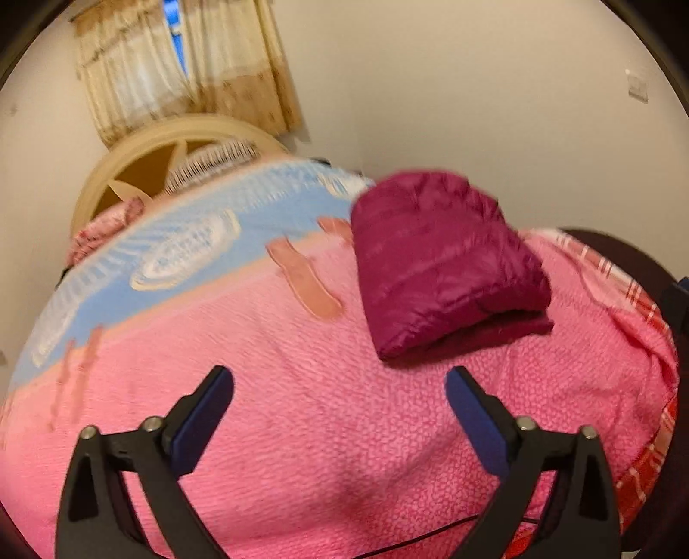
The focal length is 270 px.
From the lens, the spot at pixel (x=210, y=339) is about 32.6 centimeters away.
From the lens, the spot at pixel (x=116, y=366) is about 31.5 centimeters away.
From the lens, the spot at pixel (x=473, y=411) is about 8.0 centimeters away.
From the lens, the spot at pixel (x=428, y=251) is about 25.7 centimeters away.
